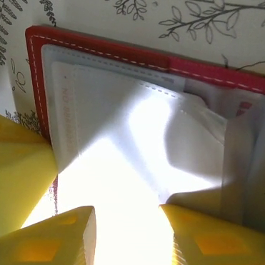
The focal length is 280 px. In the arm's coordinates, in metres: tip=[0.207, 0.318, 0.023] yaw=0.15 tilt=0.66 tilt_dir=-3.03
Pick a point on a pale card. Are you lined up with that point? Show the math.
Pale card: at (67, 98)
Going straight down, the gripper lands at: (143, 204)
Gap right in the image ≈ -0.031 m
Gap up in the image ≈ 0.034 m
Image right, in the arm's axes = (cos(yaw), sin(yaw)) = (cos(0.15), sin(0.15)) = (0.989, 0.149)
Image up, in the arm's axes = (-sin(yaw), cos(yaw)) = (-0.149, 0.989)
Move = gap right · image right + gap up · image up = -0.031 · (0.989, 0.149) + 0.034 · (-0.149, 0.989) = (-0.036, 0.029) m
Goal = tip + move = (0.207, 0.318) + (-0.036, 0.029) = (0.171, 0.347) m
Distance to move = √((-0.036)² + 0.029²) = 0.046 m
Lined up (within 0.02 m)? 0.046 ≥ 0.02, so no
